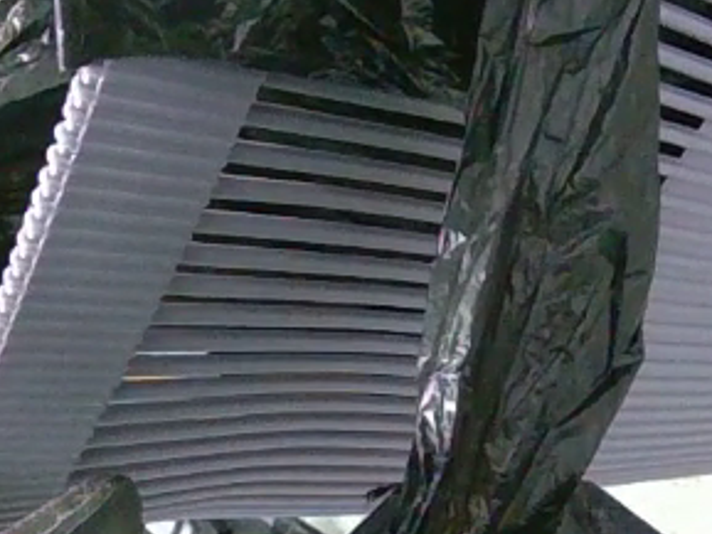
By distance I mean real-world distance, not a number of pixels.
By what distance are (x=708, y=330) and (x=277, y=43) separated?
0.13 metres

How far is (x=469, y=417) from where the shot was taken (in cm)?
11.2

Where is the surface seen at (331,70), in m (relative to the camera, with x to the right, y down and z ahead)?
(-0.003, -0.021, 0.119)

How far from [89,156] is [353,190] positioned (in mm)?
37

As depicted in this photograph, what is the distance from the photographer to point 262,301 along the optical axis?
14.7cm

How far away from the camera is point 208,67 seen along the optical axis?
11.5 cm

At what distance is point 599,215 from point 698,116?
2.59 inches

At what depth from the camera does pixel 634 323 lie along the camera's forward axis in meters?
0.12

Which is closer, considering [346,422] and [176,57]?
[176,57]

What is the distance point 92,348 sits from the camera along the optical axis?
13.7cm

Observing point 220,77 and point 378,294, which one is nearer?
point 220,77

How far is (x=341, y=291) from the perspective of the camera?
0.495ft

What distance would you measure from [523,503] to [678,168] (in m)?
0.07

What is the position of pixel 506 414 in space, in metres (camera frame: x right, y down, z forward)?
(0.016, 0.016, 0.115)

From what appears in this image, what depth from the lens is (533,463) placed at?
0.392ft

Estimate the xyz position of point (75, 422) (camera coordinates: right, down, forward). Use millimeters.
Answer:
(-39, 22, 147)

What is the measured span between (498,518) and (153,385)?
0.05 metres

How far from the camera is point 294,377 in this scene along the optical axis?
6.35 inches

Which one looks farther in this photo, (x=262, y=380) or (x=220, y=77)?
(x=262, y=380)

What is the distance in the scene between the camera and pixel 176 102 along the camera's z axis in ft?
0.38
